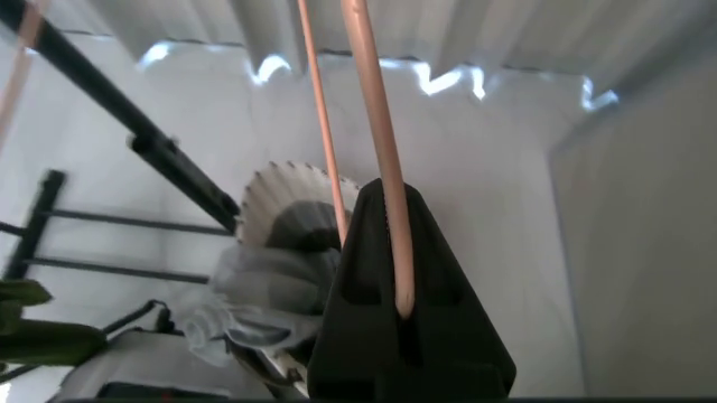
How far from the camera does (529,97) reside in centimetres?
121.8

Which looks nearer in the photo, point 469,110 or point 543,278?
point 543,278

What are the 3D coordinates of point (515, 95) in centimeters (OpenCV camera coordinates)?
(54.8, -36.1, 122.1)

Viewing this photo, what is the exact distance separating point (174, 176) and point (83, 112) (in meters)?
1.06

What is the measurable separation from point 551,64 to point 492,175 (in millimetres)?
434

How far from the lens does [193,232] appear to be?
1068 mm

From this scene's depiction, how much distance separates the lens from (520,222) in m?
1.09

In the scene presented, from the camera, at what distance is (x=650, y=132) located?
0.83m

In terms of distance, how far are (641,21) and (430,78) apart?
0.58 m

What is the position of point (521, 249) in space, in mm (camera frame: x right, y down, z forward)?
(494, 137, 1066)

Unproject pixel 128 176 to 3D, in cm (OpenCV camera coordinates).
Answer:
(-69.8, -8.1, 112.3)

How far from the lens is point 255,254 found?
0.64 metres

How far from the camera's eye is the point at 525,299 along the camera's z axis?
40.23 inches

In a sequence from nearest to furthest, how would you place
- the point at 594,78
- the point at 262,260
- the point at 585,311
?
1. the point at 262,260
2. the point at 585,311
3. the point at 594,78

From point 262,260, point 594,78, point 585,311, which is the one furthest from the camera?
point 594,78

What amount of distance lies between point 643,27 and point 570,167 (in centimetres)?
41.3

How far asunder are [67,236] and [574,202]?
1483mm

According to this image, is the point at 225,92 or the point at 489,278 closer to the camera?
the point at 489,278

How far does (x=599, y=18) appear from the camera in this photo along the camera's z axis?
99.1 centimetres

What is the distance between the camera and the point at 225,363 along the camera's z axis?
573 millimetres

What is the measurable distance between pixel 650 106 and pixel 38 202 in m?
1.65

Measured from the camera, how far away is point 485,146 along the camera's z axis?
1.17 meters

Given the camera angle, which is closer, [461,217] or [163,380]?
[163,380]
